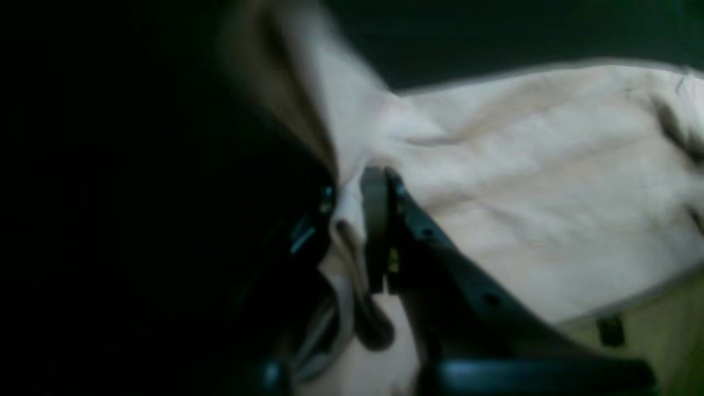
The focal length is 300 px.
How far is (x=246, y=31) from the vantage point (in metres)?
0.181

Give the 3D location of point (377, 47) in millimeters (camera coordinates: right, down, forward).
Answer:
(13, -104, 202)

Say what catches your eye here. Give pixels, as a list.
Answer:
- shirt (549, 193)

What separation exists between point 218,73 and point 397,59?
11.5 centimetres

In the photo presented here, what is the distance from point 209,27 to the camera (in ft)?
0.585

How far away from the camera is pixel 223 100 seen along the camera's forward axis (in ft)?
0.568

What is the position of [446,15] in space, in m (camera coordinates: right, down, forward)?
(0.065, -0.137, 0.220)

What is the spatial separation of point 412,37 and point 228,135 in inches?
5.62

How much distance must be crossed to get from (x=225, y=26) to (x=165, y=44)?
0.117 feet

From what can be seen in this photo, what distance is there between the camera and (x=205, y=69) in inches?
6.88

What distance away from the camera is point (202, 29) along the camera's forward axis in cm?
17.7

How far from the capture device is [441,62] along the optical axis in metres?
0.211

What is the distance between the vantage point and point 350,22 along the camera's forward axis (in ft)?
0.662

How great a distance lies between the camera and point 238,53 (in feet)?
0.583

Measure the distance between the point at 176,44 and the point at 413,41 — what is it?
152 millimetres
